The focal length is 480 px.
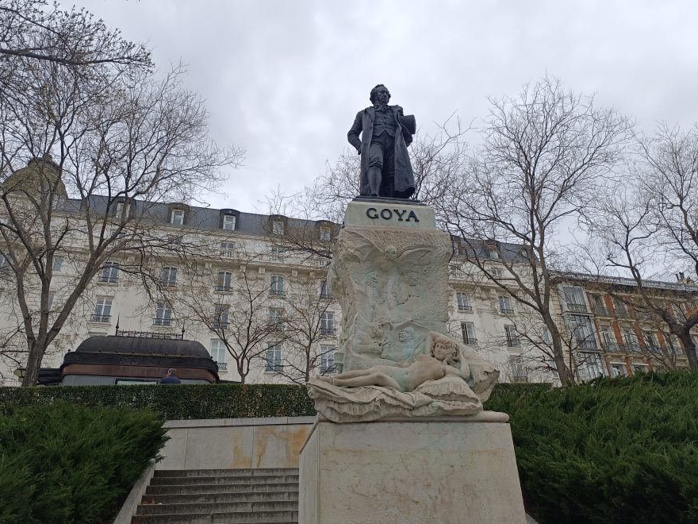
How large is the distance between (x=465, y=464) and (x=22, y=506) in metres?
4.00

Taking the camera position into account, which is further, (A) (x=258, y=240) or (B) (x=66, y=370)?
(A) (x=258, y=240)

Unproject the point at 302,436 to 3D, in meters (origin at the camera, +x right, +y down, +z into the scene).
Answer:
(-1.10, 4.14, 11.43)

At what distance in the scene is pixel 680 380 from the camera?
25.1 feet

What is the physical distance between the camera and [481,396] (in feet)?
15.1

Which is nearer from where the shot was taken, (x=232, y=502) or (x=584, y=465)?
(x=584, y=465)

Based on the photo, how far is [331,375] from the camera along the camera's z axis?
4631mm

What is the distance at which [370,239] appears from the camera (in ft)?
17.6

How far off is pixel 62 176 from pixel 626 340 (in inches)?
1357

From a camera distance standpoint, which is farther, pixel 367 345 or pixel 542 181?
pixel 542 181

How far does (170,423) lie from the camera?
11340 mm

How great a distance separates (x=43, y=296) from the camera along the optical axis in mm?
14769

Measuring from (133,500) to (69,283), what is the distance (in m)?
12.2

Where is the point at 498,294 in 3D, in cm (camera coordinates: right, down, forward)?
(1090, 240, 3481)

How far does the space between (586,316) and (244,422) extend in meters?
27.8

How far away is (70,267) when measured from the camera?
31.3 meters

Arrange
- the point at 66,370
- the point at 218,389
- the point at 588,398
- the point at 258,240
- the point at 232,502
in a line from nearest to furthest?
the point at 588,398
the point at 232,502
the point at 218,389
the point at 66,370
the point at 258,240

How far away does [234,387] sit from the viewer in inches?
482

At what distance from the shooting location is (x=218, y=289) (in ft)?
88.8

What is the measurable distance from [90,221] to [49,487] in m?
12.8

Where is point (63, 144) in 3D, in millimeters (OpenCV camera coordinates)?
(-9021, -3703, 15305)

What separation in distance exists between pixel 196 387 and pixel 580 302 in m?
31.2

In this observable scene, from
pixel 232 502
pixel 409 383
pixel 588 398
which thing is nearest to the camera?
pixel 409 383
